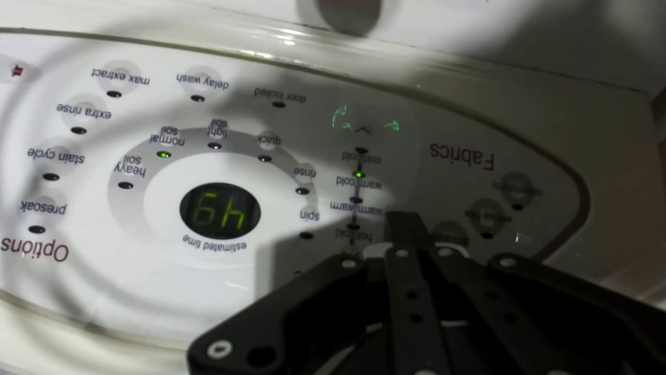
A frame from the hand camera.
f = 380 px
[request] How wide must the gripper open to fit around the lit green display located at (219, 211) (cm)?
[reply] 3.4 cm
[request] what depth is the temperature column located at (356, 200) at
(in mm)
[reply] 176 mm
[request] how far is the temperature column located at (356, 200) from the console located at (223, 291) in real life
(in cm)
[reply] 6.9 cm
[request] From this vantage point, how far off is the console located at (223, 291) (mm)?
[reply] 158 mm
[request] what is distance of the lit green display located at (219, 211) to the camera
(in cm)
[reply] 16.6 cm
